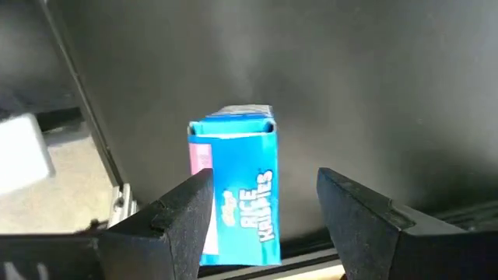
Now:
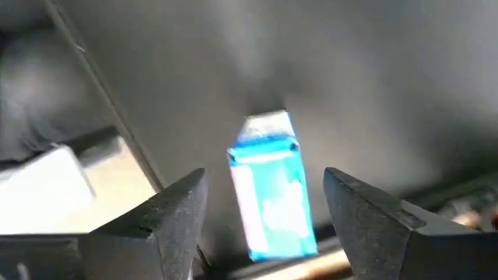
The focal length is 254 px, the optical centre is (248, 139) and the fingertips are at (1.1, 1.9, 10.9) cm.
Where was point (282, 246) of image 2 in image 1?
[239, 253]
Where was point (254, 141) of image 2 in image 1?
[223, 117]
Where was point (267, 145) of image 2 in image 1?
[237, 122]
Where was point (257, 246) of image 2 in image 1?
[209, 248]
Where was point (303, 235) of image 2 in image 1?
[268, 242]
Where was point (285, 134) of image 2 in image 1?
[261, 113]
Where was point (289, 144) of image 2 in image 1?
[265, 123]
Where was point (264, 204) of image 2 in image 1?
[224, 195]
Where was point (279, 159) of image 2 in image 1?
[250, 139]
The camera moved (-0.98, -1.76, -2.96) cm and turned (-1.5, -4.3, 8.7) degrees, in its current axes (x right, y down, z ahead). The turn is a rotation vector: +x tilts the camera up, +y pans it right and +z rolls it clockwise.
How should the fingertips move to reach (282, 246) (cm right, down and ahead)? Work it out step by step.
Same point in image 1: (239, 253)
Lens distortion: small
With the camera's turn undone = (239, 253) rotated by (1.5, 4.3, -8.7) degrees = (275, 244)
Disparity in x = 275 - 282 = -7 px, too small to triangulate
Estimated depth ≈ 15.1 cm
Right of the camera = (x - centre x) × depth / focal length = (282 - 248) × 15.1 / 254 = 2.0 cm
Down from the camera = (y - centre y) × depth / focal length = (246 - 139) × 15.1 / 254 = 6.4 cm
From the fingertips = (right, down, depth) - fingertips = (2.0, 6.4, 15.1) - (1.1, 1.9, 10.9) = (0.9, 4.5, 4.2) cm
Between the fingers? no
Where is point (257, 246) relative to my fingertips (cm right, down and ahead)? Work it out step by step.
Same point in image 1: (209, 248)
Lens distortion: too large to triangulate
Estimated depth ≈ 15.3 cm
Right of the camera = (x - centre x) × depth / focal length = (257 - 248) × 15.3 / 254 = 0.5 cm
Down from the camera = (y - centre y) × depth / focal length = (246 - 139) × 15.3 / 254 = 6.4 cm
From the fingertips = (right, down, depth) - fingertips = (0.5, 6.4, 15.3) - (1.1, 1.9, 10.9) = (-0.6, 4.5, 4.4) cm
Between the fingers? no
